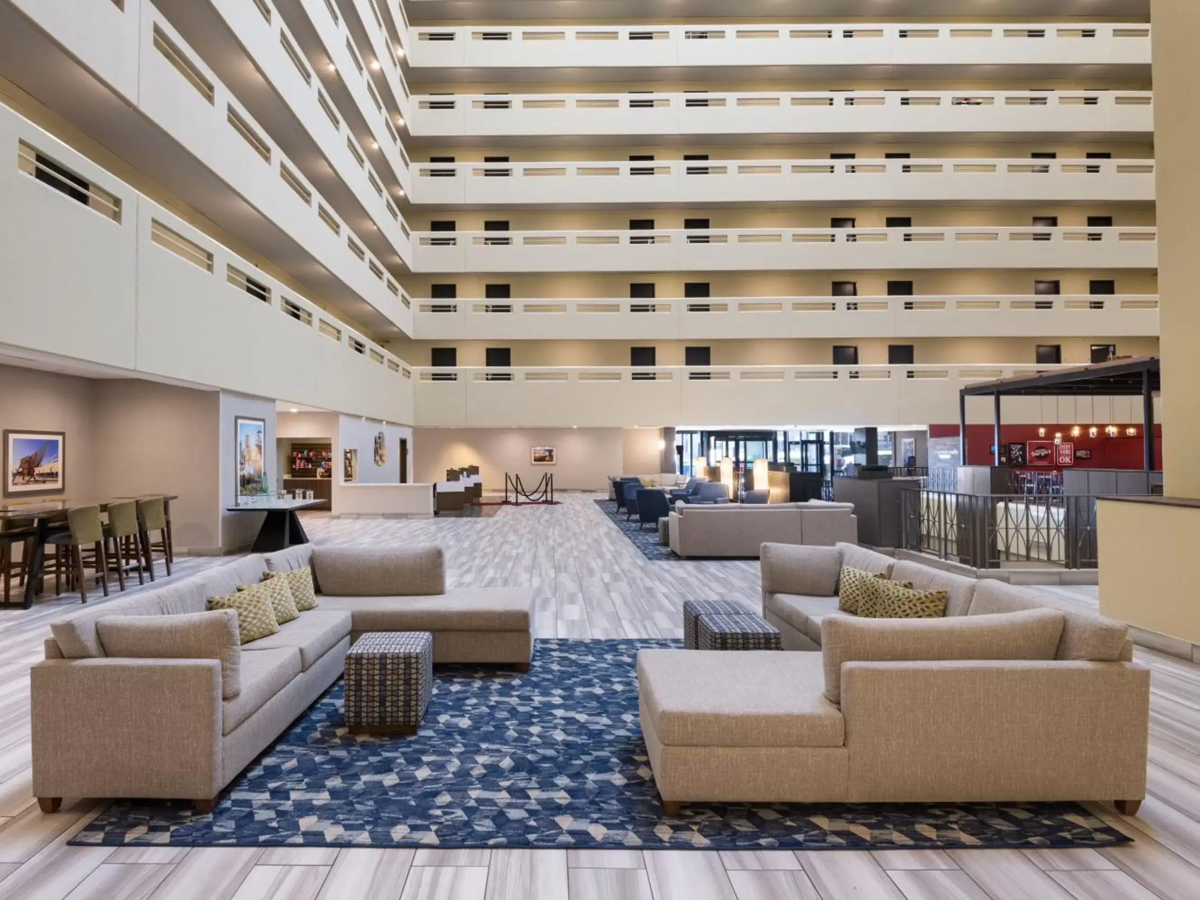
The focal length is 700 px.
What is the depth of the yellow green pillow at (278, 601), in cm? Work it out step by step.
Endpoints: (264, 579), (279, 625)
Actual size ≈ 29.9 cm
Size in pixels = √((279 - 264)² + (625 - 579)²) = 48 px
Distance from the camera = focal length · actual size / size in pixels = 700 · 29.9 / 48 = 436.0 cm
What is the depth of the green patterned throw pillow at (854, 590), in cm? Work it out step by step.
Endpoints: (859, 569), (847, 612)
Actual size ≈ 28.1 cm
Size in pixels = √((859 - 847)² + (612 - 569)²) = 45 px
Distance from the camera = focal length · actual size / size in pixels = 700 · 28.1 / 45 = 437.1 cm
